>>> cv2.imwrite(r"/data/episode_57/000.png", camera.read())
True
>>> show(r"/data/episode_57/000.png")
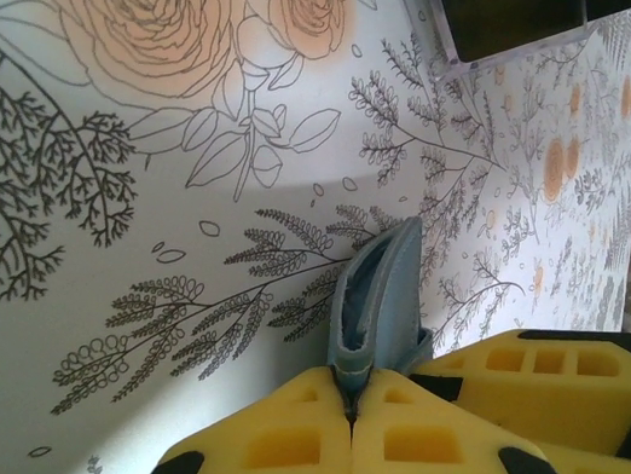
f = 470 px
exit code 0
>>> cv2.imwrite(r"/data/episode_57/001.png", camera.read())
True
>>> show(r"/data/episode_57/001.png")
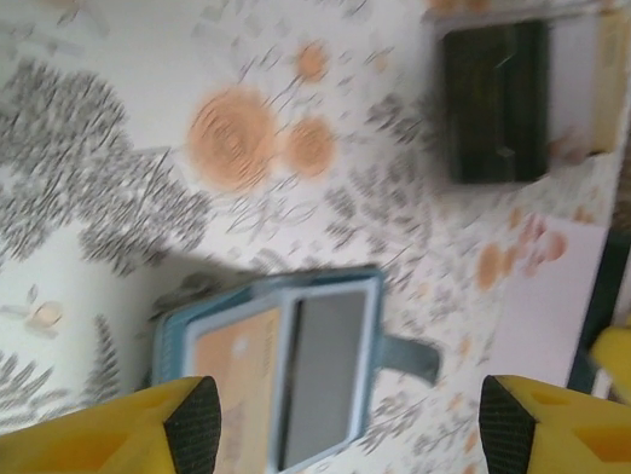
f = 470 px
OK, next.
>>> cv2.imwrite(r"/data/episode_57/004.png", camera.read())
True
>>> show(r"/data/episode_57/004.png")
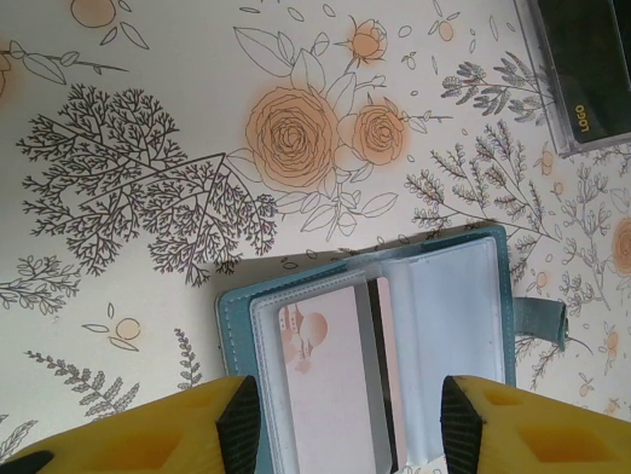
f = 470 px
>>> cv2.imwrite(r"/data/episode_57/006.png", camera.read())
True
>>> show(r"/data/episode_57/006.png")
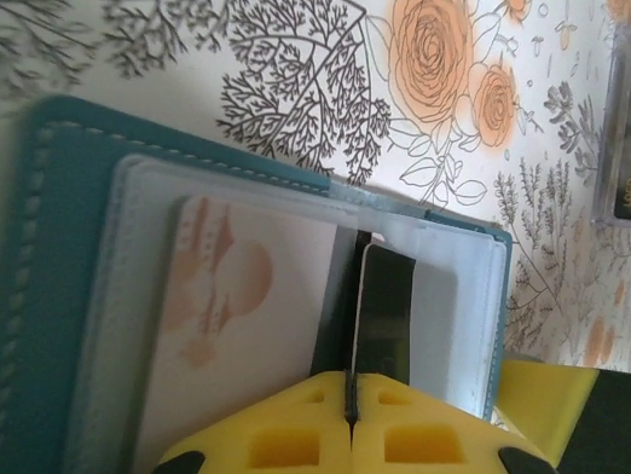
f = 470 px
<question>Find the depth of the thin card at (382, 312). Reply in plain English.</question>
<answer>Along the camera's viewing axis, the thin card at (382, 312) is 0.110 metres out.</answer>
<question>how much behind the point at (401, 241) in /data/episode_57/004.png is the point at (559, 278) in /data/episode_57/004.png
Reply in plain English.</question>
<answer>Seen from the camera, the point at (559, 278) in /data/episode_57/004.png lies further off than the point at (401, 241) in /data/episode_57/004.png by about 0.061 metres.</answer>
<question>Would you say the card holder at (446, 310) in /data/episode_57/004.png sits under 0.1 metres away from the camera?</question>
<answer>Nope</answer>
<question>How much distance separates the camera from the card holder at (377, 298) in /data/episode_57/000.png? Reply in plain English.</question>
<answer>The card holder at (377, 298) in /data/episode_57/000.png has a depth from the camera of 0.104 metres.</answer>
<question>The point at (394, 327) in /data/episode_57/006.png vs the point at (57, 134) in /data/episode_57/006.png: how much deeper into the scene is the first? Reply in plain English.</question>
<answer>Along the depth axis, the point at (394, 327) in /data/episode_57/006.png lies beyond the point at (57, 134) in /data/episode_57/006.png by 0.049 metres.</answer>
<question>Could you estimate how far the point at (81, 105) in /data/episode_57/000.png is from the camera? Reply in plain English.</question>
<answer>The scene depth at the point at (81, 105) in /data/episode_57/000.png is 0.080 metres.</answer>
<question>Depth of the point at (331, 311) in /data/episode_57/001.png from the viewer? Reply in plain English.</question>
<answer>The point at (331, 311) in /data/episode_57/001.png is at a depth of 0.238 metres.</answer>
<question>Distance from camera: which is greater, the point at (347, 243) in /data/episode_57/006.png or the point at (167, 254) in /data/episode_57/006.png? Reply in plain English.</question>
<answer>Given the point at (347, 243) in /data/episode_57/006.png and the point at (167, 254) in /data/episode_57/006.png, the farther one from the lens is the point at (347, 243) in /data/episode_57/006.png.</answer>
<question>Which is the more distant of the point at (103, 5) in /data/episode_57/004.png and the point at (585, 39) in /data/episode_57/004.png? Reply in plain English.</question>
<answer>Out of the point at (103, 5) in /data/episode_57/004.png and the point at (585, 39) in /data/episode_57/004.png, the one further from the camera is the point at (585, 39) in /data/episode_57/004.png.</answer>
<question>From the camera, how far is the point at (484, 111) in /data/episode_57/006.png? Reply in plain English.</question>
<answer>Measured from the camera, the point at (484, 111) in /data/episode_57/006.png is 0.150 metres away.</answer>
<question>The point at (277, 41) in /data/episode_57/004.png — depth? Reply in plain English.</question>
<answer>The camera is separated from the point at (277, 41) in /data/episode_57/004.png by 0.178 metres.</answer>
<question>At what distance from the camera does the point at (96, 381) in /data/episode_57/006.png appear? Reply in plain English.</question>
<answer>The camera sees the point at (96, 381) in /data/episode_57/006.png at a depth of 0.071 metres.</answer>
